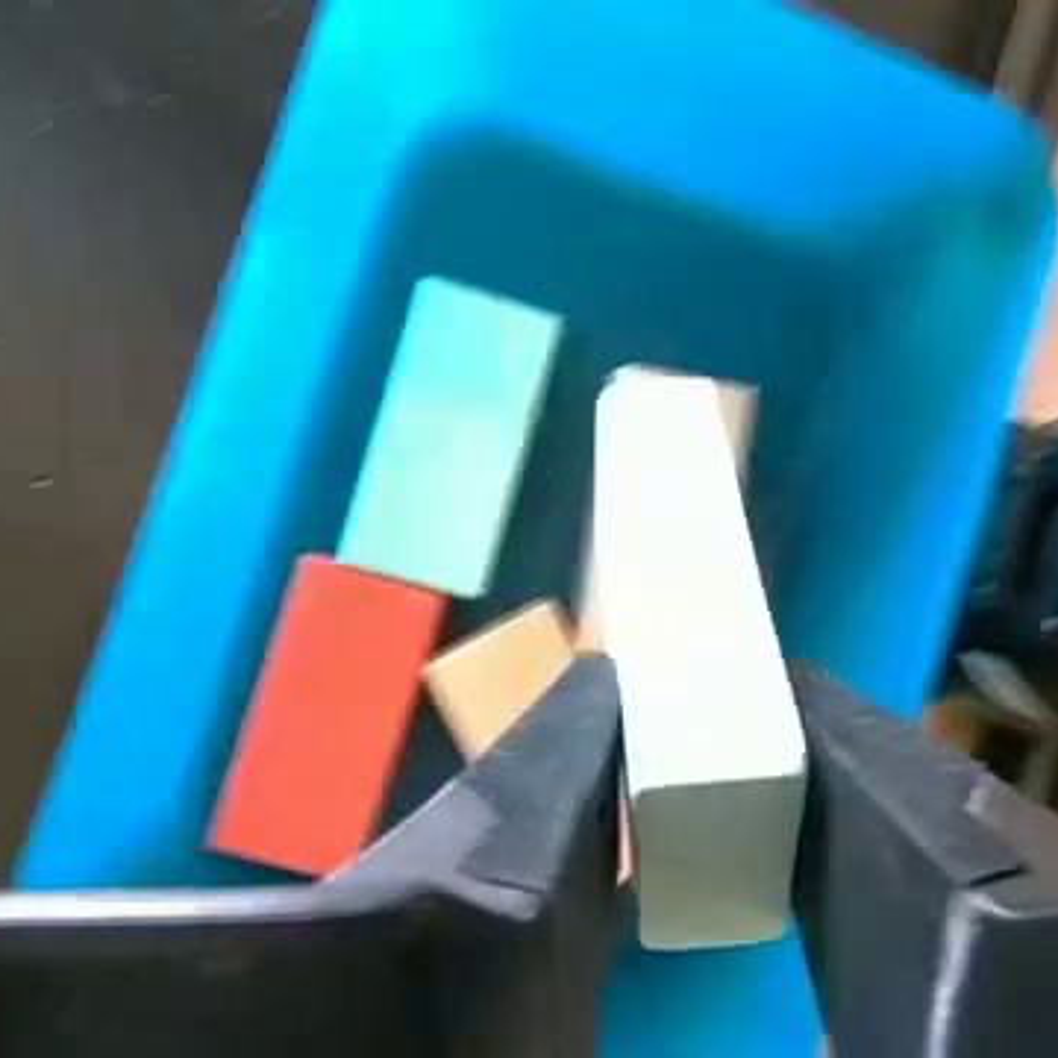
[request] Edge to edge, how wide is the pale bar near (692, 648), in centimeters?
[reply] Approximately 1.6 cm.
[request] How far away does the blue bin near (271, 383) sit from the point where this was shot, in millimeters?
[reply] Approximately 192 mm.
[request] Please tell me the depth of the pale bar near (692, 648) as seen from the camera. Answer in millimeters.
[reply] Approximately 93 mm.
